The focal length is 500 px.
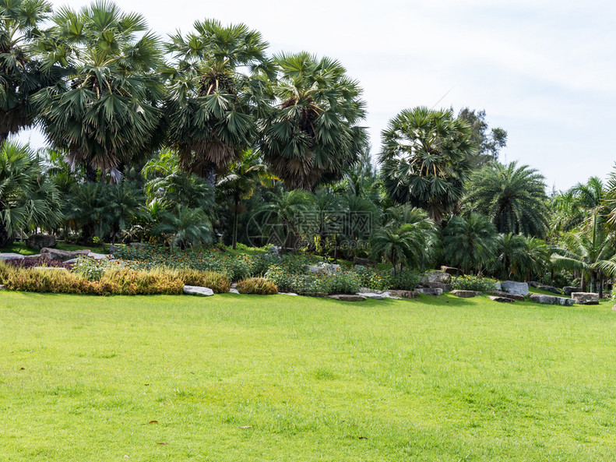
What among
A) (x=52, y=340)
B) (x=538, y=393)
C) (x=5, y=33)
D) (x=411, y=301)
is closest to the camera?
(x=538, y=393)

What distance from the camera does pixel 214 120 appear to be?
67.7 feet

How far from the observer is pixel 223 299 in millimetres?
14009

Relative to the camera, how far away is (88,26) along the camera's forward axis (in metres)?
20.2

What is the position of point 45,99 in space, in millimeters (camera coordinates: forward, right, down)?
(18914, -9874, -4953)

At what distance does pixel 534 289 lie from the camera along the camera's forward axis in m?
27.0

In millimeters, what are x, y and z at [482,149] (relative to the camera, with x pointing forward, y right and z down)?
(53583, 18662, -8664)

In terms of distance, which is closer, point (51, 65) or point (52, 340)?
point (52, 340)

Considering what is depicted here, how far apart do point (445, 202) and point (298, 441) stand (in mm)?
23499

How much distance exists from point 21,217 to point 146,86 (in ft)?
24.3

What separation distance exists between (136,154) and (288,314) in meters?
13.2

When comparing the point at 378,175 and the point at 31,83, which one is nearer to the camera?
the point at 31,83

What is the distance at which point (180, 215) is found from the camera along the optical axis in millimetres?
19457

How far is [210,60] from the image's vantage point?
2128 centimetres

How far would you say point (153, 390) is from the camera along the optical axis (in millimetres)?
5409

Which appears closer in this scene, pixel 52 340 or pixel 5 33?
pixel 52 340

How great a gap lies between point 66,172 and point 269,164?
9.66 meters

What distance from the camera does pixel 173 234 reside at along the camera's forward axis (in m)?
20.8

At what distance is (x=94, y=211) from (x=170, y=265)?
6.32 meters

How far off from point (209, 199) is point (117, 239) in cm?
472

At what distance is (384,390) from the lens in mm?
5782

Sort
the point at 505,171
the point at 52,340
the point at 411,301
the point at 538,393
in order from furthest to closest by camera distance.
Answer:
the point at 505,171 > the point at 411,301 > the point at 52,340 > the point at 538,393

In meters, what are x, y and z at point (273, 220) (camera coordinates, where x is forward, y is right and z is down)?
(22.91, -1.56, -0.50)
